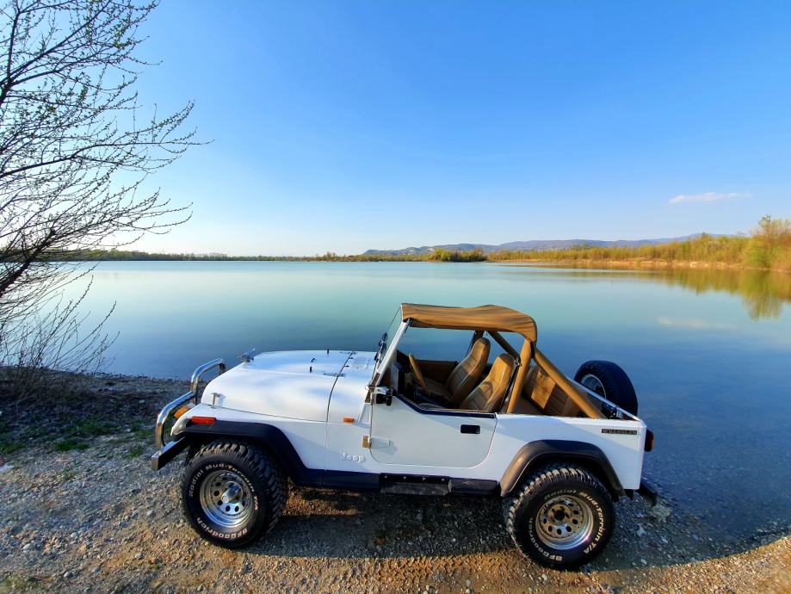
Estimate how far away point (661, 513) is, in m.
3.227
